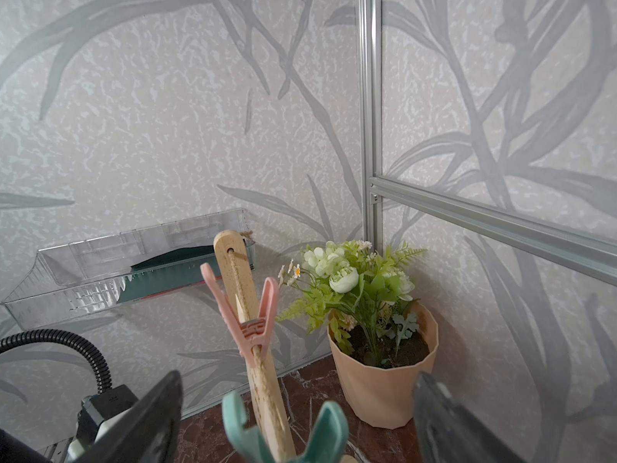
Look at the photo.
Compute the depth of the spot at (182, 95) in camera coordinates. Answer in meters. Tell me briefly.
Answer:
The z-distance from the camera to the spot at (182, 95) is 0.429m.
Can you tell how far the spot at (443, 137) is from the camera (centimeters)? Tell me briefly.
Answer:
Looking through the camera, the spot at (443, 137) is about 43.1cm away.
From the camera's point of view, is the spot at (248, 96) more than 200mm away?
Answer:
Yes.
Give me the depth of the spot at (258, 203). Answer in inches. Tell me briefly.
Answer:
The spot at (258, 203) has a depth from the camera of 21.2in.
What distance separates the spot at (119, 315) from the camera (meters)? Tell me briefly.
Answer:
In this image, the depth of the spot at (119, 315) is roughly 0.504m.
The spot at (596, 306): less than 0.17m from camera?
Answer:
No.
